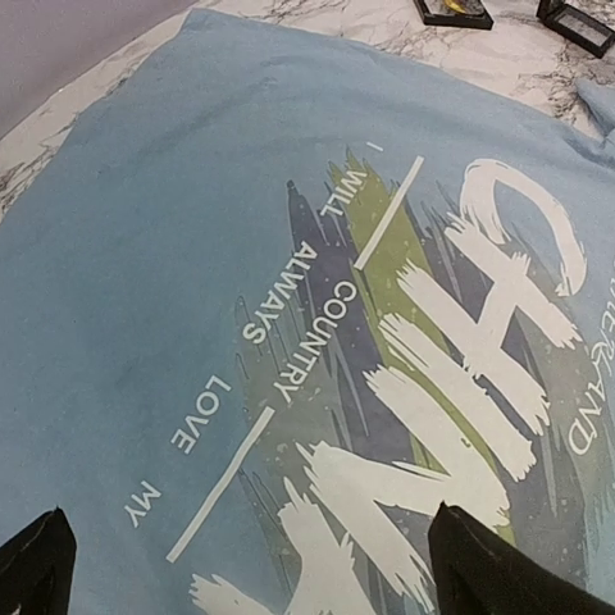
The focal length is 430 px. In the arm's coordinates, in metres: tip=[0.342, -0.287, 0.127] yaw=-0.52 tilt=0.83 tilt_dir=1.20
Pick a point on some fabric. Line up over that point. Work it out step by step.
Fabric: at (314, 291)
Spot straight below the gripper: (291, 511)
Error right in the picture ≈ 0.018 m
Error up in the picture ≈ 0.116 m
Picture right, in the arm's axes = (cos(yaw), sin(yaw)) = (cos(-0.52), sin(-0.52)) = (0.868, -0.497)
Picture up, in the arm's axes = (-sin(yaw), cos(yaw)) = (0.497, 0.868)
Move = error right × picture right + error up × picture up = 0.018 × (0.868, -0.497) + 0.116 × (0.497, 0.868) = (0.073, 0.092) m
Goal = tip + move = (0.342, -0.287) + (0.073, 0.092) = (0.415, -0.195) m
Length of the move = √(0.073² + 0.092²) = 0.117 m
Lined up to begin with (within 0.02 m)? 0.117 ≥ 0.02, so no
